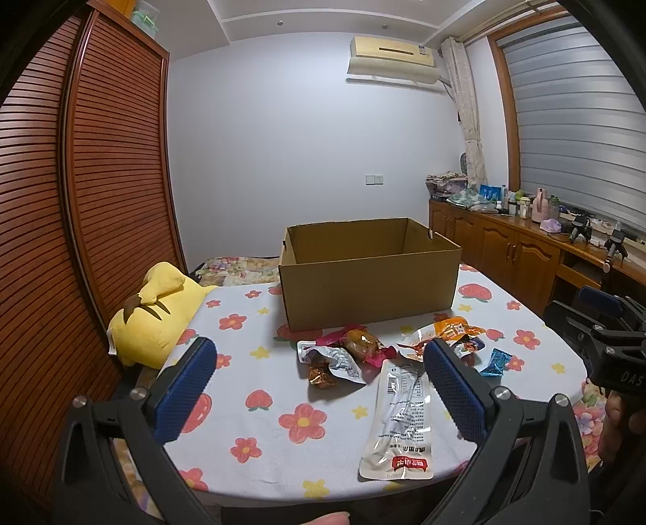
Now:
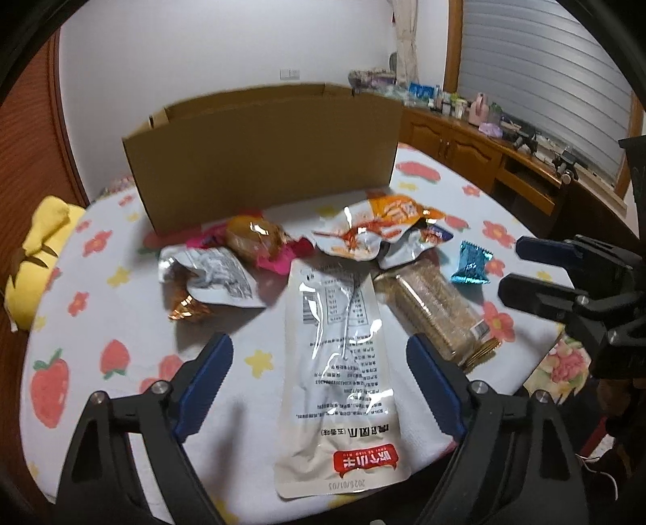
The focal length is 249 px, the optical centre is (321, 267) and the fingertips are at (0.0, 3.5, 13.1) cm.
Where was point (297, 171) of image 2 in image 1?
[390, 301]
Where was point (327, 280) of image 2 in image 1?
[403, 372]
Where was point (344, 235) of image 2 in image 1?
[415, 347]
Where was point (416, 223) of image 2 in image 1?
[460, 339]
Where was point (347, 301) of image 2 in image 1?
[413, 383]
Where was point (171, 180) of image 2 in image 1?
[309, 299]
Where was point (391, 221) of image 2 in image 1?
[446, 338]
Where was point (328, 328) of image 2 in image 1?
[400, 396]
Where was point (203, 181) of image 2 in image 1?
[330, 303]
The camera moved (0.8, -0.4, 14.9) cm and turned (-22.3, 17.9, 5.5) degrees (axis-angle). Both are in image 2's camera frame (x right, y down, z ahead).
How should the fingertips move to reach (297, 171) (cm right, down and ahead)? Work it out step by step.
Match in image 1: (390, 301)
Lens distortion: too large to triangulate
Depth by eye ≈ 25.4 cm
Right of the camera ≈ -2.6 cm
Down from the camera ≈ -10.5 cm
From the fingertips = (right, down, depth) - fingertips = (-2.6, -10.5, 25.4) - (0.0, 3.5, 13.1) = (-2.6, -14.0, 12.3) cm
If I closed now, would that point be between the fingertips? no
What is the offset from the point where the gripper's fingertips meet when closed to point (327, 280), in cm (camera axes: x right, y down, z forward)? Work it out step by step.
Match in image 1: (403, 372)
Lens distortion: too large to triangulate
Depth by eye ≈ 17.9 cm
Right of the camera = (x - centre x) × depth / focal length = (327 - 321) × 17.9 / 249 = 0.4 cm
Down from the camera = (y - centre y) × depth / focal length = (280 - 267) × 17.9 / 249 = 0.9 cm
From the fingertips = (right, down, depth) - fingertips = (0.4, 0.9, 17.9) - (0.0, 3.5, 13.1) = (0.4, -2.6, 4.8) cm
If I closed now, would that point be between the fingertips? no
